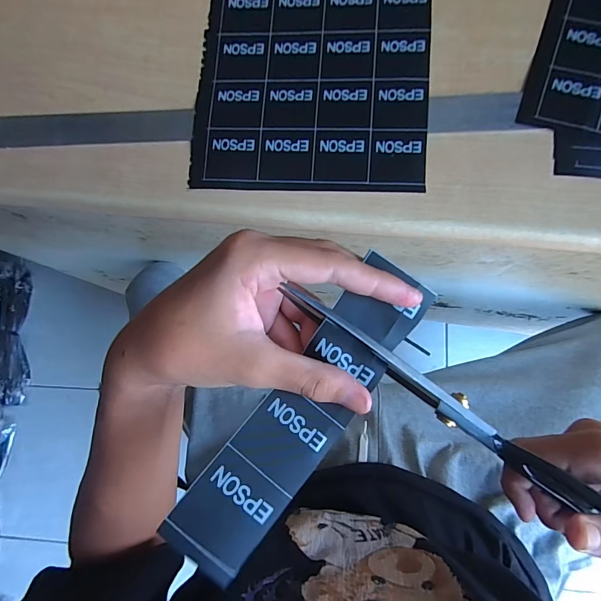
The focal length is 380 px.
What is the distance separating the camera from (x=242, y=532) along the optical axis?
0.164 meters

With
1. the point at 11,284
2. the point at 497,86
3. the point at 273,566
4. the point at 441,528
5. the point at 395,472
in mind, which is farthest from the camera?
the point at 11,284

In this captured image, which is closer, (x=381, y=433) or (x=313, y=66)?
(x=313, y=66)

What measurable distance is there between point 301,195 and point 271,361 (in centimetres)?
15.1

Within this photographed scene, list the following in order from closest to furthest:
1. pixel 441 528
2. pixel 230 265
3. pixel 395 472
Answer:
pixel 230 265, pixel 441 528, pixel 395 472

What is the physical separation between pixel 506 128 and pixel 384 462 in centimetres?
31.3

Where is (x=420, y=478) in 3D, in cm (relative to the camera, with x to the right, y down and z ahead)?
(12.3, 18.3, 37.7)

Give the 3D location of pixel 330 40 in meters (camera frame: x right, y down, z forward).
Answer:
(0.023, -0.195, 0.305)

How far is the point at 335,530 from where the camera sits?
0.997 feet

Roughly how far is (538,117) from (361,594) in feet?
1.140

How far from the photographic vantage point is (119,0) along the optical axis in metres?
0.331

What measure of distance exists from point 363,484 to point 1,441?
1090mm

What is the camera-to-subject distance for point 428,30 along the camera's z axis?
0.297 m

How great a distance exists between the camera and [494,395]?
18.22 inches

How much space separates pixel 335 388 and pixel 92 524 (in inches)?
8.07

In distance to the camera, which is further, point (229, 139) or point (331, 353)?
point (229, 139)

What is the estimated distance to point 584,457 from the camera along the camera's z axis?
200 mm

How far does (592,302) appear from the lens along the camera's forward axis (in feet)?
1.699

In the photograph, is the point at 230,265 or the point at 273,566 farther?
the point at 273,566

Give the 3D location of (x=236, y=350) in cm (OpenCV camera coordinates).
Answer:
(-2.9, 2.3, 17.2)

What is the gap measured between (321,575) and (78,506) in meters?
0.175

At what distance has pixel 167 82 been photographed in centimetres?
31.0

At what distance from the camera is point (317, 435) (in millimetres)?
181
